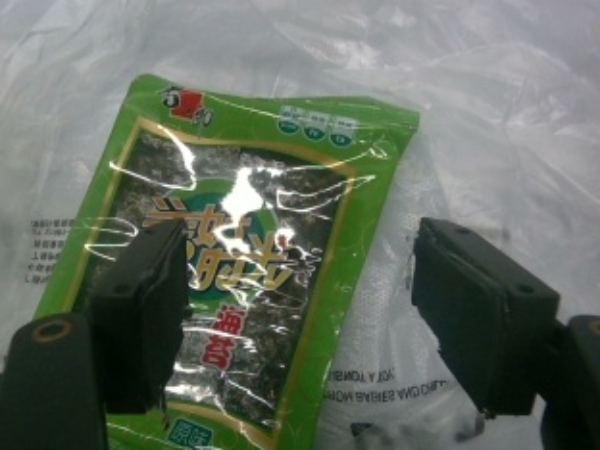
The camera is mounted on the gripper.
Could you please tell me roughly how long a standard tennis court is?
A standard tennis court is about 23.8 metres long.
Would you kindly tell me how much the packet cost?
Sorry, the photo can't tell me its price.
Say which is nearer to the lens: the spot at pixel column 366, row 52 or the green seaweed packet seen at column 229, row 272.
the green seaweed packet seen at column 229, row 272
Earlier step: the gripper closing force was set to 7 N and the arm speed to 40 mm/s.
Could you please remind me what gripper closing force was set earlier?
7 N.
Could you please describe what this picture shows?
A shiny packaged snack lies on crinkled clear plastic printed with some text, with two dark gripper fingers reaching in from the lower left and lower right.
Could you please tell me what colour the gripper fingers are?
Black.
